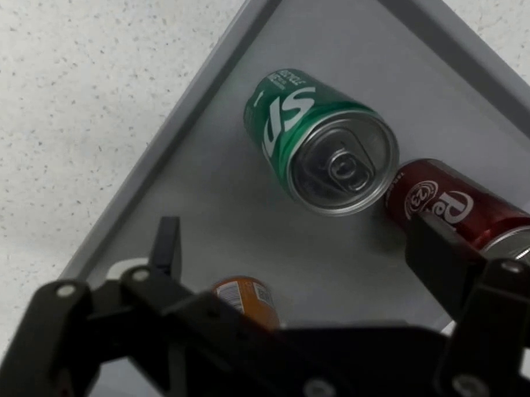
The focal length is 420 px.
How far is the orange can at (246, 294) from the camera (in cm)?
32.5
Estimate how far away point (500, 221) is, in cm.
23.7
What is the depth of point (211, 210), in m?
0.318
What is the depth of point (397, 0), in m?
0.263
